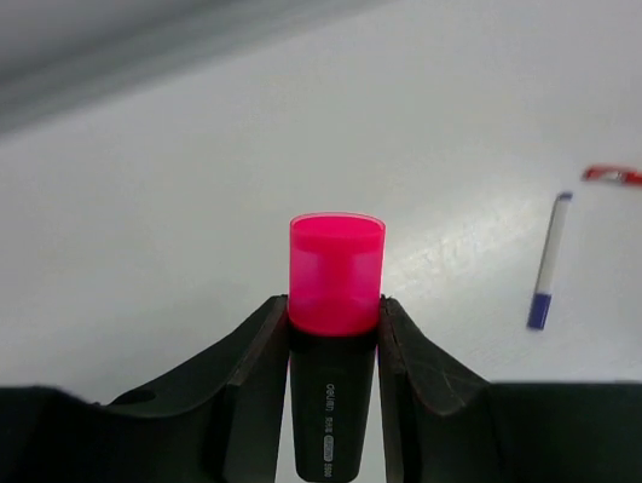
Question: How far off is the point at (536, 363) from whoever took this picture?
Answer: approximately 15 inches

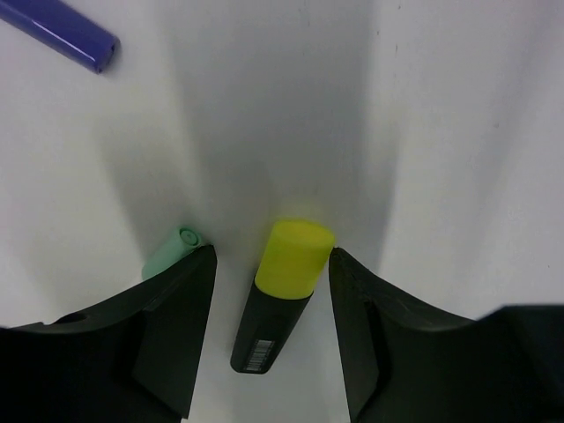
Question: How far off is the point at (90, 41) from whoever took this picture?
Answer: approximately 4 inches

